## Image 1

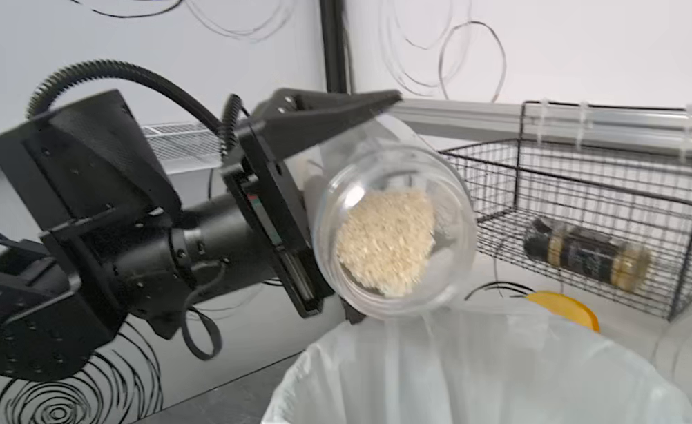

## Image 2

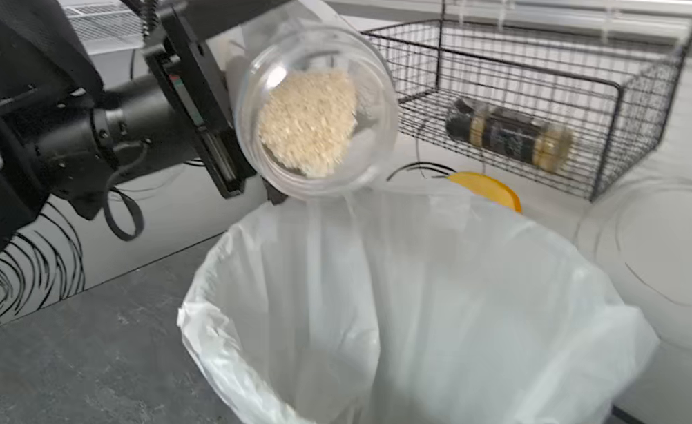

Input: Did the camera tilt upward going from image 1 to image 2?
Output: no
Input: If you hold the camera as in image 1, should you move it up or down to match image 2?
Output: down
